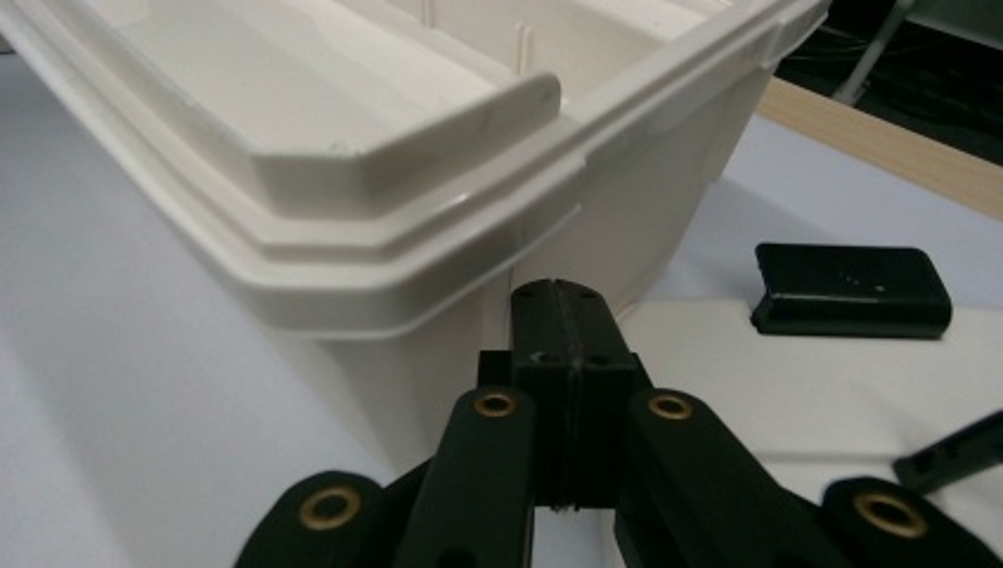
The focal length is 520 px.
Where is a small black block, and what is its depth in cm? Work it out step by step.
Location: (855, 289)
Edge pixels: (768, 289), (947, 294)
Size in pixels = sqrt((947 - 768)^2 + (294 - 289)^2) = 179 px
True size: about 6.5 cm
Distance = focal length * true size / size in pixels = 520 * 6.5 / 179 = 18.9 cm
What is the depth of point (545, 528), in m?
0.173
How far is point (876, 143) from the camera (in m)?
0.332
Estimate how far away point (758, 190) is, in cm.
27.5
